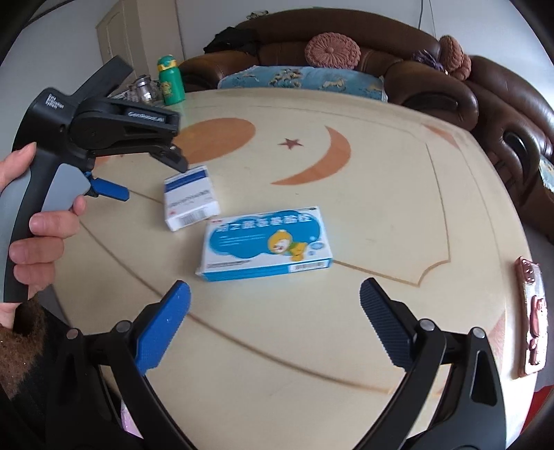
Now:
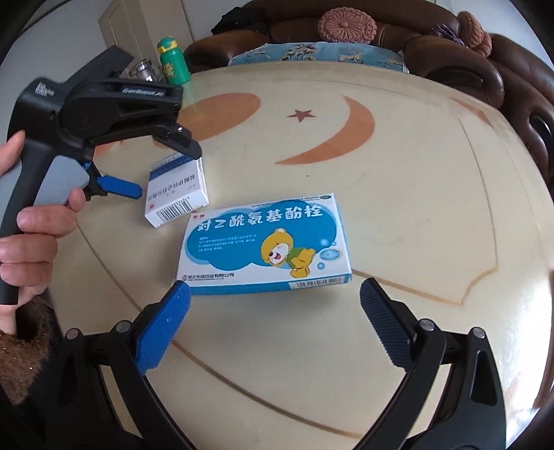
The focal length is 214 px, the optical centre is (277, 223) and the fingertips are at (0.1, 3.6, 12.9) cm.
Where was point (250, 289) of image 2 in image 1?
[260, 271]
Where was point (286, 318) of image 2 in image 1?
[287, 293]
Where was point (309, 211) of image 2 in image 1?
[301, 218]
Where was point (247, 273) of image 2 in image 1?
[259, 260]
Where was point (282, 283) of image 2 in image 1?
[284, 265]
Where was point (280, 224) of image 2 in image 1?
[281, 227]
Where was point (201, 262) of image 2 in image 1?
[223, 253]
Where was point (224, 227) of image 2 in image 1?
[239, 229]
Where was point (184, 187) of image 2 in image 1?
[200, 198]
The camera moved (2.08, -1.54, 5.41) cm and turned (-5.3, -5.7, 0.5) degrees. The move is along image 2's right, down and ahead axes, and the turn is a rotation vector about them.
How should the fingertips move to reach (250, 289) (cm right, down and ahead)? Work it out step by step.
Same point in image 1: (260, 271)
Lens distortion: small
Without the rotation = (260, 271) rotated by (5.3, 5.7, -0.5) degrees = (282, 251)
Shift in y = 251 - 289 = -38 px
Pixels from centre = 251 - 223 = 28 px
Depth = (focal length * move down - pixels from centre * move ahead) / shift = (214 * (-1.54) - 28 * 5.41) / (-38) = (-329.56 - 151.48) / (-38) = -481.04 / (-38) = 12.7 cm
Right of the camera: about -1.7 cm
Down from the camera: about 4.1 cm
From the fingertips = (right, down, depth) - fingertips = (-1.7, 4.1, 12.7) - (0.1, 3.6, 12.9) = (-1.8, 0.5, -0.2) cm
Between the fingers? yes
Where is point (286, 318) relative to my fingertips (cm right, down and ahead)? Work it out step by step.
Same point in image 1: (287, 293)
Lens distortion: too large to triangulate
Depth: about 12.2 cm
Right of the camera: about 0.6 cm
Down from the camera: about 5.9 cm
From the fingertips = (right, down, depth) - fingertips = (0.6, 5.9, 12.2) - (0.1, 3.6, 12.9) = (0.5, 2.3, -0.7) cm
Between the fingers? no
